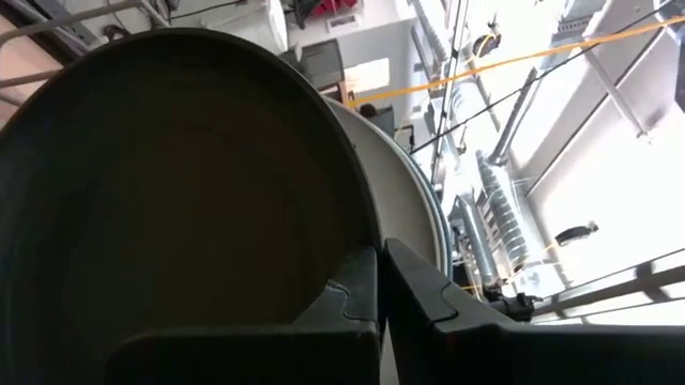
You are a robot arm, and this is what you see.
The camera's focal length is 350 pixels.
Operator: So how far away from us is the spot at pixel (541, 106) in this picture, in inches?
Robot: 142.2 in
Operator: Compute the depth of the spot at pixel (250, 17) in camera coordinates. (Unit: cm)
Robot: 255.8 cm
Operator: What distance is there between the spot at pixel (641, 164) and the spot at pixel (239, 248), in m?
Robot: 3.318 m
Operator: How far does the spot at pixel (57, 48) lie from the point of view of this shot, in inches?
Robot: 11.4 in
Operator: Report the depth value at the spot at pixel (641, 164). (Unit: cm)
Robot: 256.4 cm
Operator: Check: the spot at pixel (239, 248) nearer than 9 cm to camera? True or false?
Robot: false
